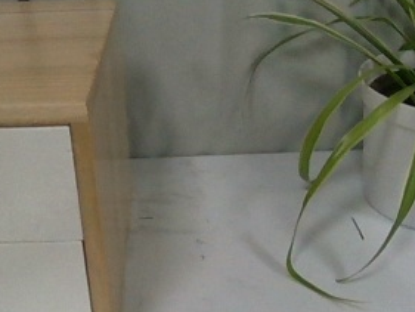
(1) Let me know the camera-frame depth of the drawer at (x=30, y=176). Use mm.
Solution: I'd estimate 335 millimeters.
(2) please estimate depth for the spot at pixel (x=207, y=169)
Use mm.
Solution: Its depth is about 702 millimeters.
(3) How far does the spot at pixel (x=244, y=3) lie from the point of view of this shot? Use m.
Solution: 0.626 meters or so.
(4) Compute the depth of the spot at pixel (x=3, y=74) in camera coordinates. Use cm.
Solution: Around 36.1 centimeters.
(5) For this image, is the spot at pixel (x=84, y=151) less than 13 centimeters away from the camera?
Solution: No.
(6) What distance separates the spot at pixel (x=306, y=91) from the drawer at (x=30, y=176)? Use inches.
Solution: I'd say 16.5 inches.
